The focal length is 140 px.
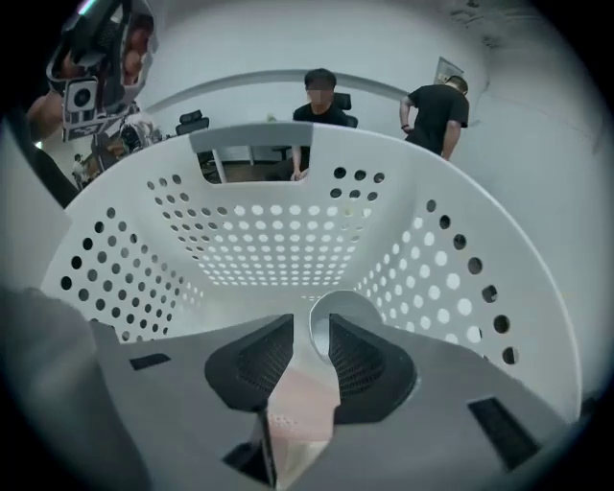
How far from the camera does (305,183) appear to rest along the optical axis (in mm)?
118

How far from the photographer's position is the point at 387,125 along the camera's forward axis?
5.205 ft

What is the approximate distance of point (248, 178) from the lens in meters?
2.014

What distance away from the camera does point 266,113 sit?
167.7 cm

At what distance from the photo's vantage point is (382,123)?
62.45 inches

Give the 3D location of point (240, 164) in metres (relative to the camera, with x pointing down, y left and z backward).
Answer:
(-1.490, 1.242, -2.331)

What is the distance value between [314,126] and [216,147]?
7.3 centimetres

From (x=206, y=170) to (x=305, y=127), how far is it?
2.660 m

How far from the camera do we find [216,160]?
55.29 inches

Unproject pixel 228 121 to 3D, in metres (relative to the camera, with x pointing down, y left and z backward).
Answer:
(-2.010, 1.280, -1.751)

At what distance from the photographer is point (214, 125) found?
178.2cm

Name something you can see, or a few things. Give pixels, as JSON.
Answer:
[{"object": "grey cup", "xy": [348, 308]}, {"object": "perforated white basket", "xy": [277, 231]}]

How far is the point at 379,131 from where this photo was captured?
5.540ft
